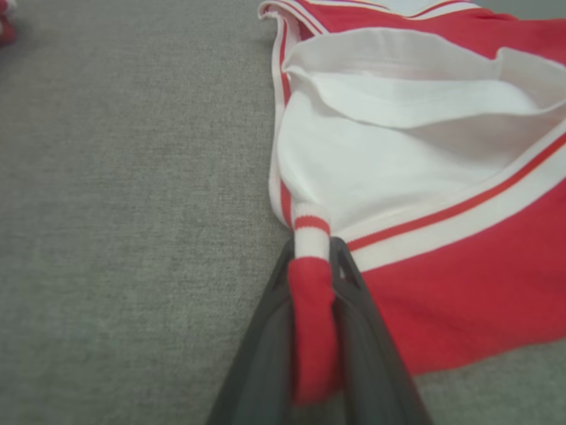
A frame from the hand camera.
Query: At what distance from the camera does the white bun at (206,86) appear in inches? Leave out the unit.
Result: not visible
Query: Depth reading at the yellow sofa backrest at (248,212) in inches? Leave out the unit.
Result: not in frame
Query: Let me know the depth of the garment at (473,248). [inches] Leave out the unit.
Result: 3.6
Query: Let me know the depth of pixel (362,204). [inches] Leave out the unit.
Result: 4.1
